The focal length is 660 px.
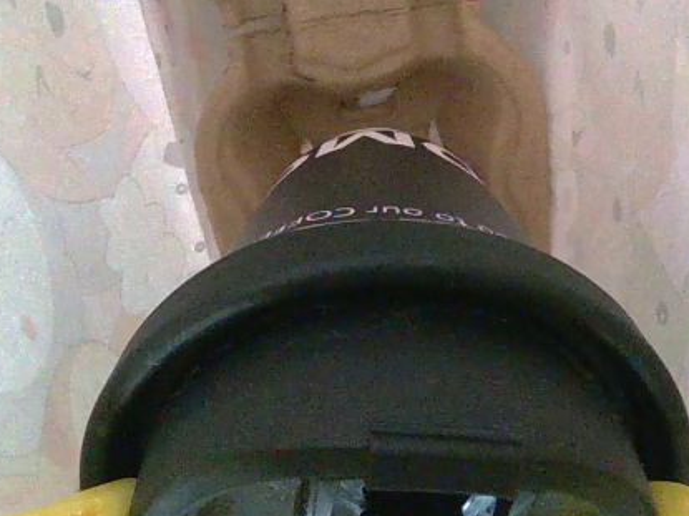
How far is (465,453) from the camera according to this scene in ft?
0.207

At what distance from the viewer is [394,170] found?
0.115m

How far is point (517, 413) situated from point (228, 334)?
0.114ft

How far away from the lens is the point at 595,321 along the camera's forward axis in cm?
7.7

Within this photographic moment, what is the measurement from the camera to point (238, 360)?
78 mm

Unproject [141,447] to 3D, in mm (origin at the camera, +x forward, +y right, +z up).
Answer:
(88, -27, -25)

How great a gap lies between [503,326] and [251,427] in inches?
1.24

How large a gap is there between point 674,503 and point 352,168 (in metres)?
0.073

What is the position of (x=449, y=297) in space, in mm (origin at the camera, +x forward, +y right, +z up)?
(77, 13, -5)

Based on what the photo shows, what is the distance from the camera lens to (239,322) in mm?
78

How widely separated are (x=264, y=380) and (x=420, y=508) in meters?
0.023

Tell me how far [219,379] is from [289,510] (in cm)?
1.7

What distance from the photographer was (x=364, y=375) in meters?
0.070

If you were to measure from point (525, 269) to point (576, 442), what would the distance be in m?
0.020

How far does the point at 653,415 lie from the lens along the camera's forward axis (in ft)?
0.273

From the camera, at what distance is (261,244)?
0.279ft

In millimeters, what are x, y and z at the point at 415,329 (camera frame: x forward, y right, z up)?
(75, 8, -8)

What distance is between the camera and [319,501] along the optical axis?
7.1cm
